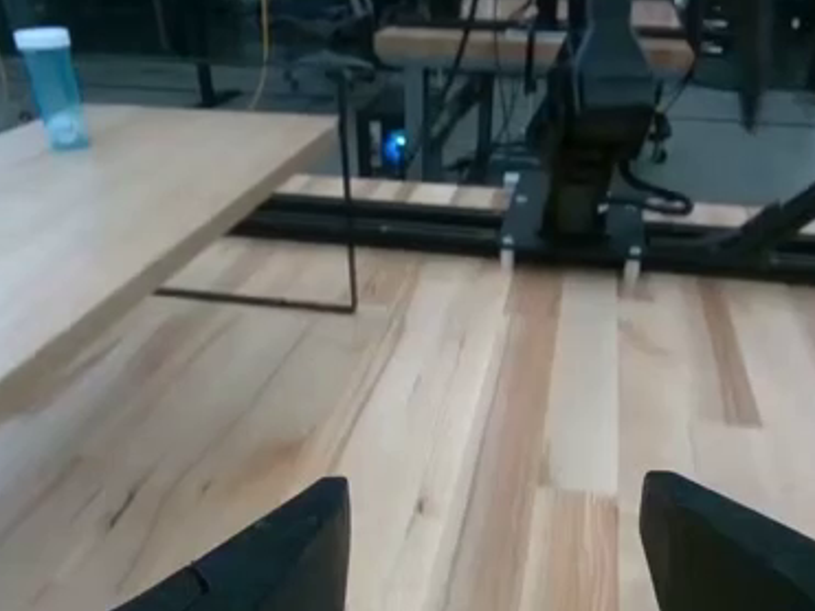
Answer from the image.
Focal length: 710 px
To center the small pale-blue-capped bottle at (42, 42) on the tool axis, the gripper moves 22.1 centimeters left and 9.8 centimeters up.
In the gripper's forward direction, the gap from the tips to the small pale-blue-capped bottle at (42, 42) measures 32.5 centimeters.
